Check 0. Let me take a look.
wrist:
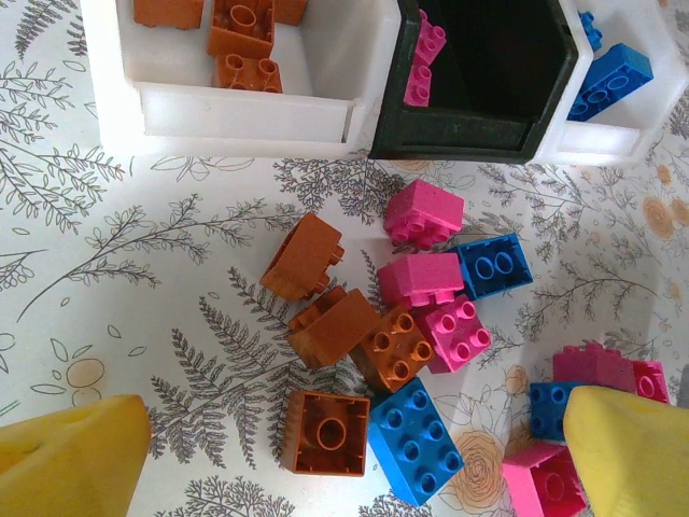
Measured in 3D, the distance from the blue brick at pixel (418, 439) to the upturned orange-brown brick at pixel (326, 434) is 2 inches.
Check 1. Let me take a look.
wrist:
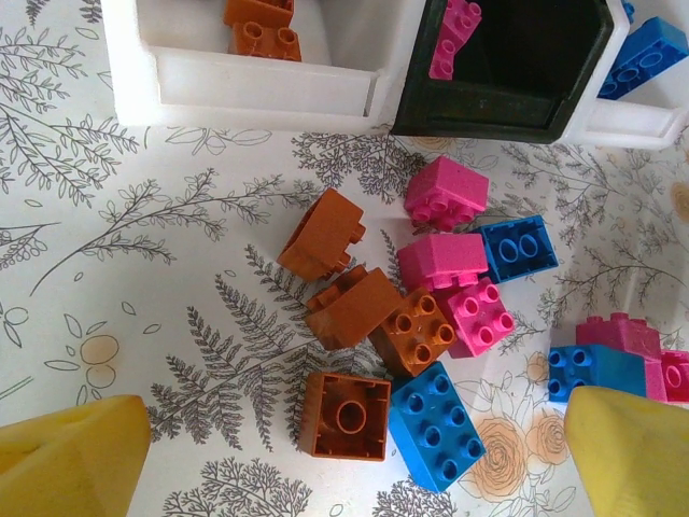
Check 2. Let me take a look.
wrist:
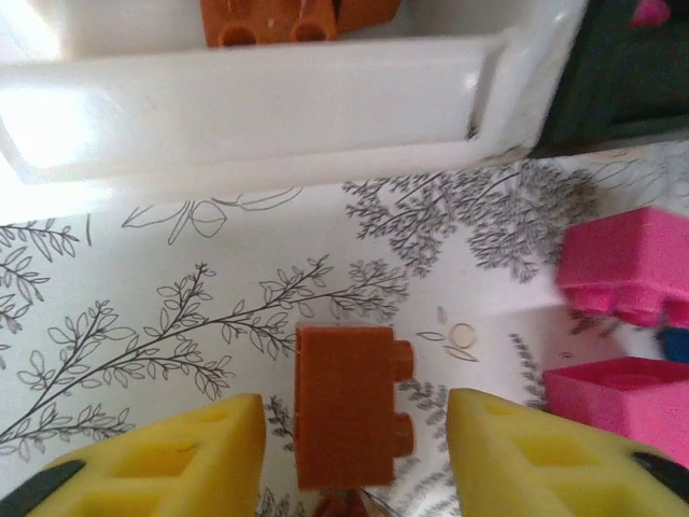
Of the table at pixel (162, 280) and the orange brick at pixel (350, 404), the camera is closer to the orange brick.
